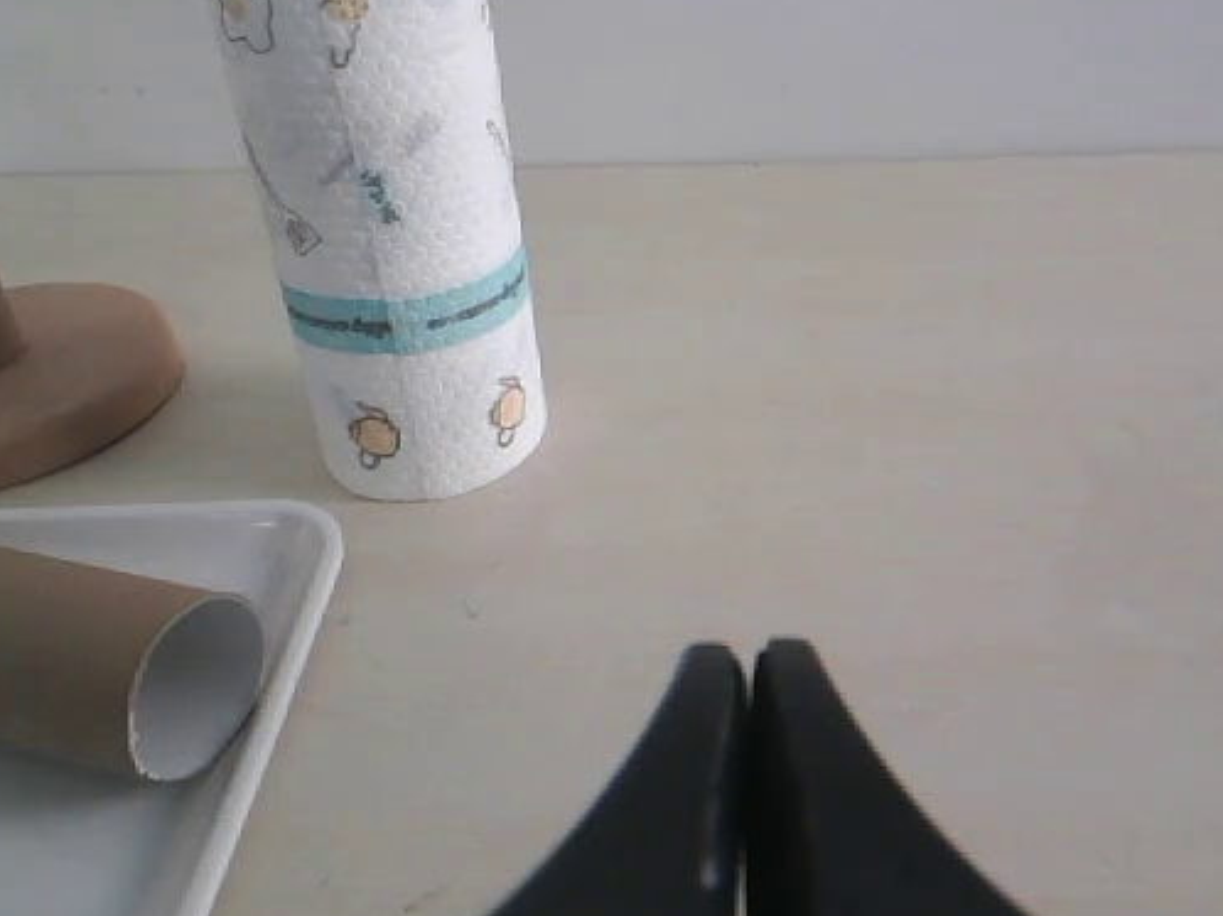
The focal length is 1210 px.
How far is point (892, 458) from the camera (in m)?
0.444
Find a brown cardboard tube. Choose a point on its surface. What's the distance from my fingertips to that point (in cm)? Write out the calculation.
Where the fingertips would meet: at (752, 728), depth: about 12.0 cm
Brown cardboard tube: at (109, 671), depth: about 30.5 cm
Forward = object depth - fingertip depth = 30.5 - 12.0 = 18.5 cm
Right of the fingertips: about -16.1 cm
Down from the fingertips: about 3.4 cm
Straight-line distance = sqrt(forward^2 + right^2 + down^2) = sqrt(18.5^2 + (-16.1)^2 + 3.4^2) = 24.8 cm
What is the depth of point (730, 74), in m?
0.634
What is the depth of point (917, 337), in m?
0.513
